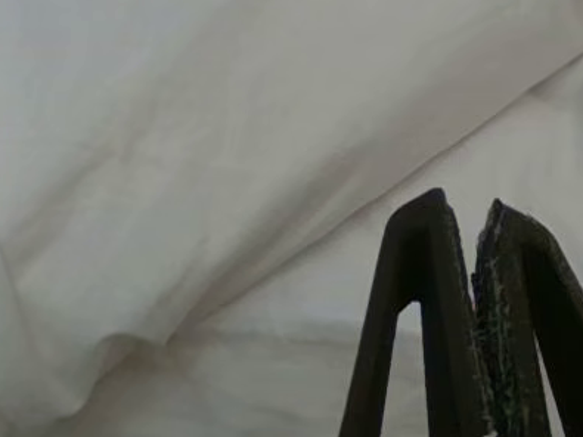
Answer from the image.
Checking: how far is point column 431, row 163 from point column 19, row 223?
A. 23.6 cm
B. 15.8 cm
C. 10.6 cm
B

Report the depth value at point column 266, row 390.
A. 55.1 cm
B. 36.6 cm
B

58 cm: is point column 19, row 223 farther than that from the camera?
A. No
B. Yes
A

